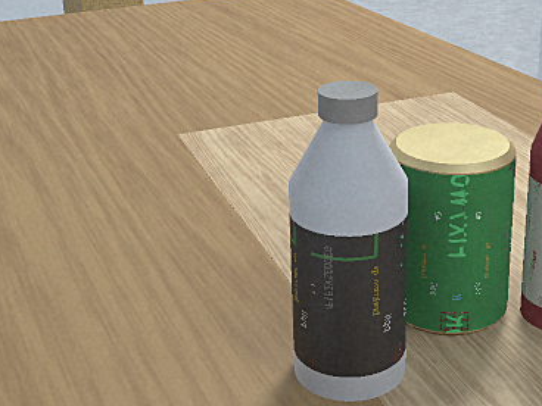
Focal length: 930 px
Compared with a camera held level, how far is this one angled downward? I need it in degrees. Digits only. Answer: 25
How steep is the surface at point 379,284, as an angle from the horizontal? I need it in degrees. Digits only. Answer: 90
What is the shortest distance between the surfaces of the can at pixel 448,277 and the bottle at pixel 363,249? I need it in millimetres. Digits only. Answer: 20
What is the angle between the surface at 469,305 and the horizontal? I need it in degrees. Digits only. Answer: 90
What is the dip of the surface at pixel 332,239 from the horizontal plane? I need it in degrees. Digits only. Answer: 89
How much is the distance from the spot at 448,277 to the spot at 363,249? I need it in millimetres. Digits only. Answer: 89
